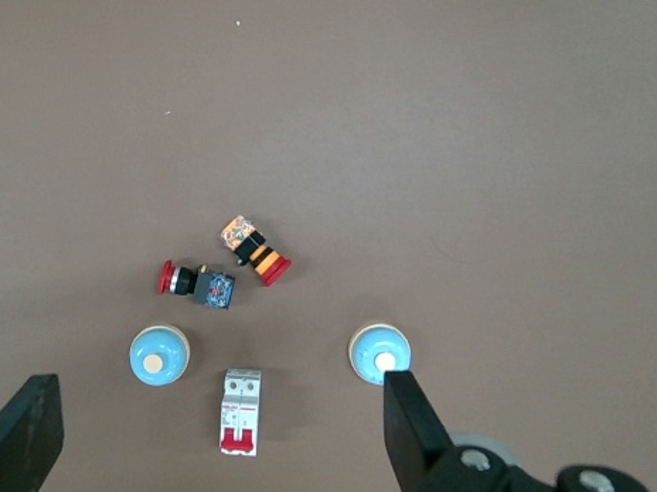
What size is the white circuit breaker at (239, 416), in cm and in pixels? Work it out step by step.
Real size ≈ 8.2 cm
Opposite edges: (237, 453), (242, 369)
Size in the image = √((242 - 237)² + (453 - 369)²) = 84 px
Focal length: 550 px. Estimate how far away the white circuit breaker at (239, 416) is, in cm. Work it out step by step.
Depth = focal length · real size / size in the image = 550 · 8.2 / 84 = 53.7 cm
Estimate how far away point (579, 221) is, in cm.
58.7
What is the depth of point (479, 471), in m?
0.100
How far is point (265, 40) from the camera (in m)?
0.613
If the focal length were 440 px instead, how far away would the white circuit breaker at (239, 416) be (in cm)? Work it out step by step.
Depth = focal length · real size / size in the image = 440 · 8.2 / 84 = 43.0 cm
